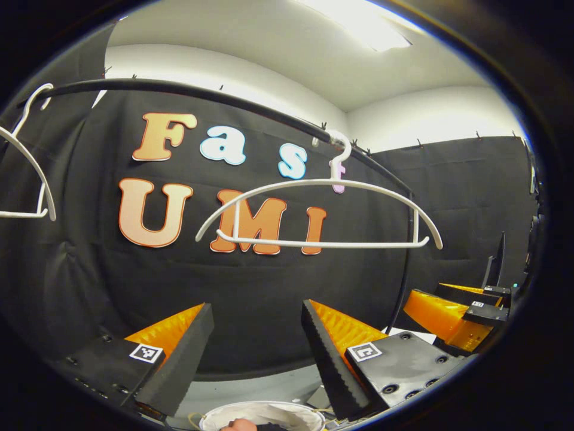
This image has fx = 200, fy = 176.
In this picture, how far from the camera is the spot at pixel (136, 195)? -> 23.5 inches
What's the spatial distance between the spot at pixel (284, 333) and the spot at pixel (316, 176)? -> 42.4 inches
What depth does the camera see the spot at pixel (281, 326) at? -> 35.5 inches
